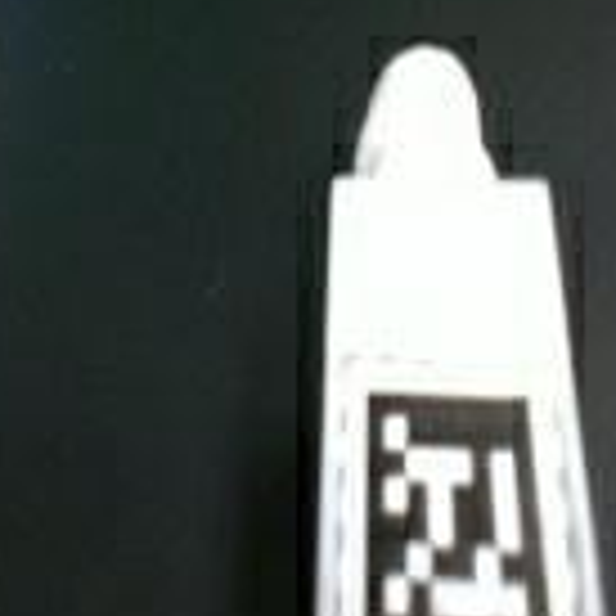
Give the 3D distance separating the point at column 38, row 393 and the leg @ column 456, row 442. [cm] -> 8.2
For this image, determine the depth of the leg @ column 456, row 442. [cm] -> 8.3
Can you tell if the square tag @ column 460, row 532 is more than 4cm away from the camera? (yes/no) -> yes
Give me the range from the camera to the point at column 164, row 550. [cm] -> 11.6
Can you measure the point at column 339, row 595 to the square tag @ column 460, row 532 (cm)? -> 1.4
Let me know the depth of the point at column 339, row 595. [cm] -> 7.5
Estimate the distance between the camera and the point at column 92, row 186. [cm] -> 15.2
